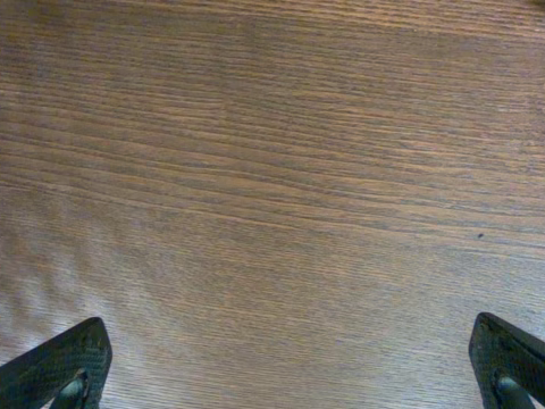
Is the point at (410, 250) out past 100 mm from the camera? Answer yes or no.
yes
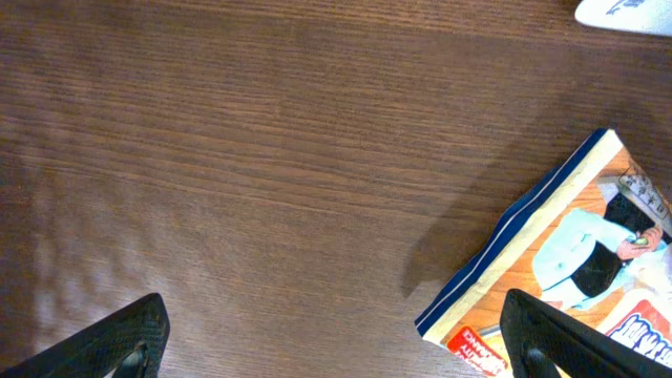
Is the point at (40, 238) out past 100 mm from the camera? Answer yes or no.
yes
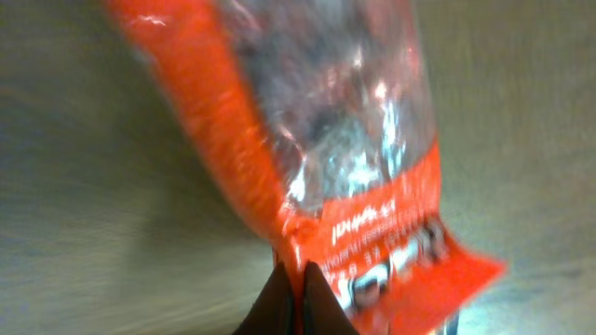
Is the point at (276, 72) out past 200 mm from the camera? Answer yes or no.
no
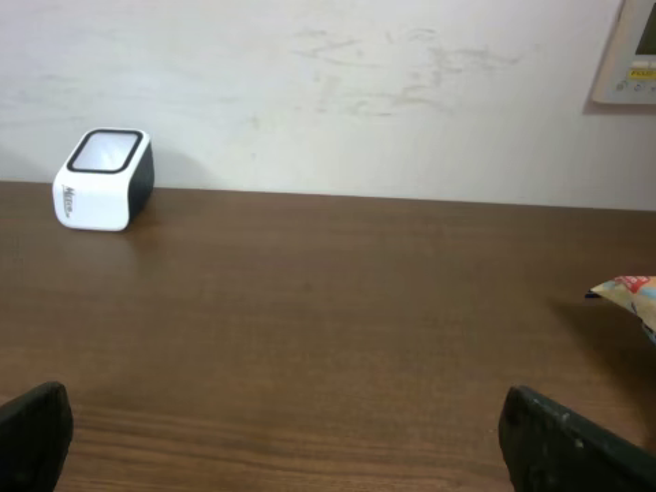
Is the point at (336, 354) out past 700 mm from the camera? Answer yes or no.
no
